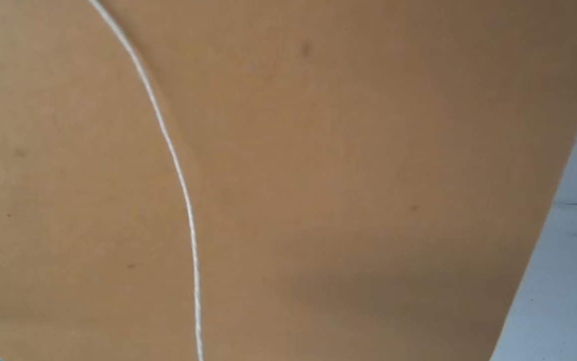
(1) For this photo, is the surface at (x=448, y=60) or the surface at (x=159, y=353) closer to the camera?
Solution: Out of the surface at (x=448, y=60) and the surface at (x=159, y=353), closest to the camera is the surface at (x=448, y=60).
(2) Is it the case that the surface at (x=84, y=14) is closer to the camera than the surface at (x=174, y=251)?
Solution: Yes
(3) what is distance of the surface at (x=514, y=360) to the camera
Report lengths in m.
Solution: The estimated depth of the surface at (x=514, y=360) from the camera is 0.367 meters.
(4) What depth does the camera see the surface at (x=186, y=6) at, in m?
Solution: In this image, the depth of the surface at (x=186, y=6) is roughly 0.070 meters.
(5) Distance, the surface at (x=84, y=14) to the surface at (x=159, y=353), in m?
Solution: The distance from the surface at (x=84, y=14) to the surface at (x=159, y=353) is 0.139 meters.
